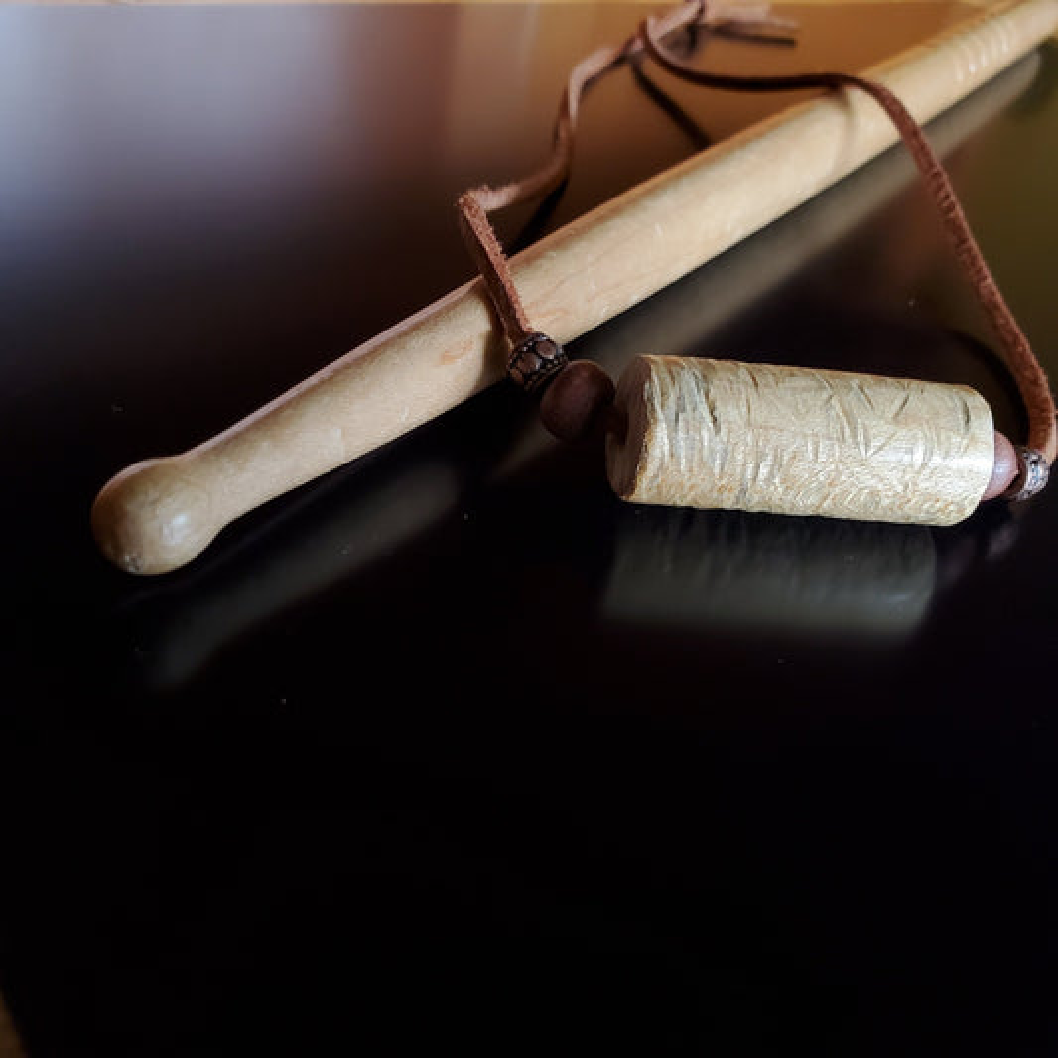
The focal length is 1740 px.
What's the camera depth reading for the rounded drumstick knob near (155, 515)?
about 15.6 cm
Work out how far the carved cylindrical pendant near (798, 443) is from the camera's viewpoint.
about 16.9 cm
How much distance separates the camera from the dark brown wooden bead near (576, 399)?
about 17.3 cm
Can you tell how much farther the camera is from the surface at (507, 407) than from the surface at (582, 844)?
about 4.2 cm
Is the surface at (900, 447) less than 10 cm away from where the picture was taken?
no
What depth does the camera see the surface at (74, 382) at?
about 18.1 cm
How far do you reckon the dark brown wooden bead near (576, 399) is from the rounded drumstick knob near (155, 515)?
about 4.3 cm
